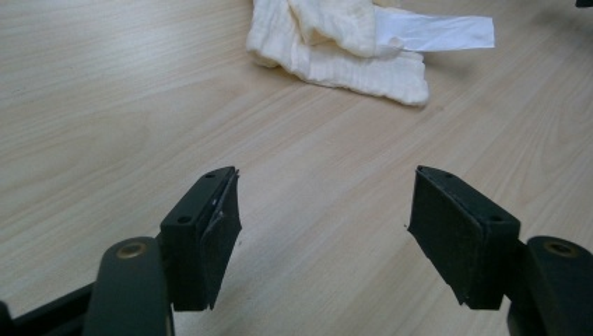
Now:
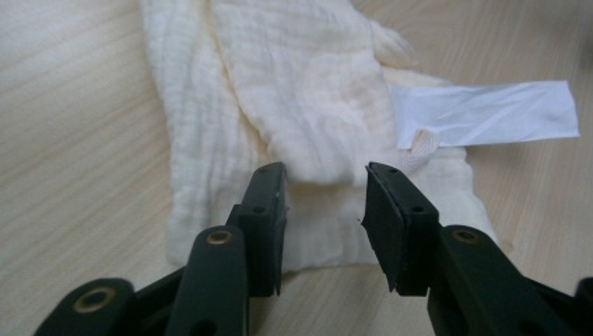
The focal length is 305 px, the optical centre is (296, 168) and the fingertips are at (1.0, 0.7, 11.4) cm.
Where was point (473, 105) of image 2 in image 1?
[429, 27]
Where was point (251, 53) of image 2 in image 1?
out of view
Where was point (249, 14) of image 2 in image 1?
out of view
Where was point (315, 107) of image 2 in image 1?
[329, 12]
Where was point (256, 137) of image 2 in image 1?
[295, 19]
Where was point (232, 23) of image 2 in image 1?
out of view
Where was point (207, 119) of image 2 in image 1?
[272, 5]
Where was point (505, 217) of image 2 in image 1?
[443, 97]
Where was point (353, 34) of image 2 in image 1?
out of view
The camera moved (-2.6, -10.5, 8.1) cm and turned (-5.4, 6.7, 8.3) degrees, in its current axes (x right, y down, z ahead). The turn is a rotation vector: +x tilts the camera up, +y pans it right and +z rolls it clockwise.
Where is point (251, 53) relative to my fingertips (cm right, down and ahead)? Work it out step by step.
Match in image 1: out of view, so can't triangulate
Estimated depth ≈ 12.4 cm
Right of the camera = (x - centre x) × depth / focal length = (251 - 296) × 12.4 / 305 = -1.8 cm
Down from the camera = (y - centre y) × depth / focal length = (53 - 168) × 12.4 / 305 = -4.7 cm
From the fingertips = (right, down, depth) - fingertips = (-1.8, -4.7, 12.4) - (1.0, 0.7, 11.4) = (-2.8, -5.4, 1.0) cm
Would the fingertips close on that exact spot? no
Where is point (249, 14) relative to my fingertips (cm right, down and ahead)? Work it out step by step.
Match in image 1: out of view, so can't triangulate
Estimated depth ≈ 13.5 cm
Right of the camera = (x - centre x) × depth / focal length = (249 - 296) × 13.5 / 305 = -2.1 cm
Down from the camera = (y - centre y) × depth / focal length = (14 - 168) × 13.5 / 305 = -6.8 cm
From the fingertips = (right, down, depth) - fingertips = (-2.1, -6.8, 13.5) - (1.0, 0.7, 11.4) = (-3.1, -7.5, 2.1) cm
Would the fingertips close on that exact spot? no
